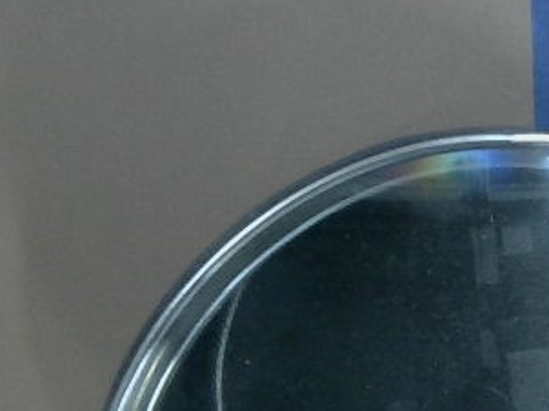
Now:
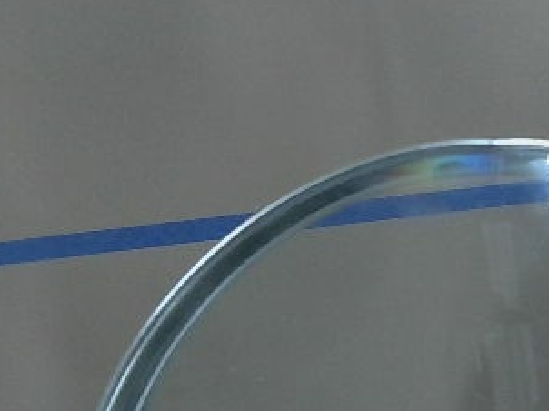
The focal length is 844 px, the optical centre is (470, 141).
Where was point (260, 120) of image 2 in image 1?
out of view
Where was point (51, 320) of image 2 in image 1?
out of view
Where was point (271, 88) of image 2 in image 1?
out of view
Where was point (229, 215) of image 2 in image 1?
out of view
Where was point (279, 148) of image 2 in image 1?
out of view
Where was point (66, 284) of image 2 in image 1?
out of view
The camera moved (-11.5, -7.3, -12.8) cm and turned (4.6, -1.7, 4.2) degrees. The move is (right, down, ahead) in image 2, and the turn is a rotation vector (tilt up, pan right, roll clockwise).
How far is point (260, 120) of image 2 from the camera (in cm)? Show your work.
Same point in image 1: out of view, so can't triangulate
Depth ≈ 37.3 cm
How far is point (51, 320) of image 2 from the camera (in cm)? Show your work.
Same point in image 1: out of view, so can't triangulate
Depth ≈ 36.4 cm
